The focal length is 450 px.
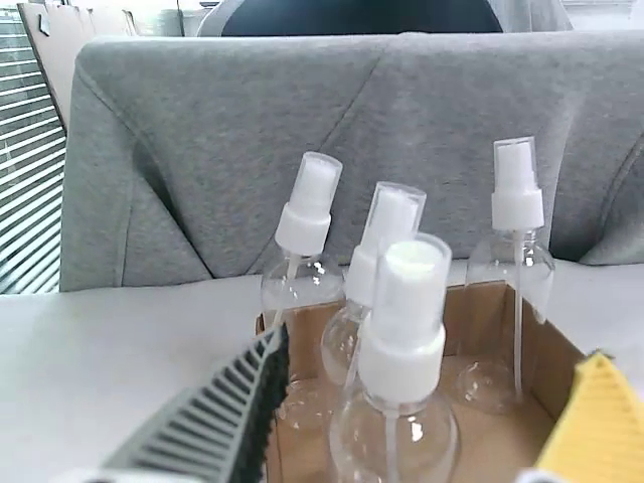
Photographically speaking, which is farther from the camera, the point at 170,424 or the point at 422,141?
the point at 422,141

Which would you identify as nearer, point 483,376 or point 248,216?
point 483,376

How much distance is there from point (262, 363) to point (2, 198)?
930 mm

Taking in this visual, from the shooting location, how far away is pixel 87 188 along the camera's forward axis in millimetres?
357

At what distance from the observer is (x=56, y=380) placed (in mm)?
335

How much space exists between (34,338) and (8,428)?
0.10 meters

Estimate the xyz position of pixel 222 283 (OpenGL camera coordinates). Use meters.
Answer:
(-0.094, -0.038, -0.424)

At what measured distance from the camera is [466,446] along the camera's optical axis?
0.26 meters

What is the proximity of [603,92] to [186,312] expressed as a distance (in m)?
0.36

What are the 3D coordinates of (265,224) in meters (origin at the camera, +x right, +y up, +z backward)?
(-0.051, 0.016, -0.397)

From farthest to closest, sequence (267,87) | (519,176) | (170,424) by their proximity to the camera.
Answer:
(267,87) > (519,176) > (170,424)

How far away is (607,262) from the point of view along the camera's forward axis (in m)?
0.42

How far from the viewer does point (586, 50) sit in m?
0.30

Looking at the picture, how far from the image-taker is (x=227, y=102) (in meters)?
0.32

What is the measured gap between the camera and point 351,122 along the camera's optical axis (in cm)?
33.5

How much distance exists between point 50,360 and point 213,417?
0.33 meters

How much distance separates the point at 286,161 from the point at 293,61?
0.07 m

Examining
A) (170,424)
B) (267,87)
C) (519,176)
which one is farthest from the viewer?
(267,87)

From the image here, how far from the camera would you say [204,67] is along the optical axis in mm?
304

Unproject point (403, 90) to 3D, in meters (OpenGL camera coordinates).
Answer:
(0.055, 0.107, -0.318)

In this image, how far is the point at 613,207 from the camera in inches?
15.77

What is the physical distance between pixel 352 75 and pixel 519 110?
0.401 feet

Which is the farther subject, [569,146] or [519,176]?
[569,146]
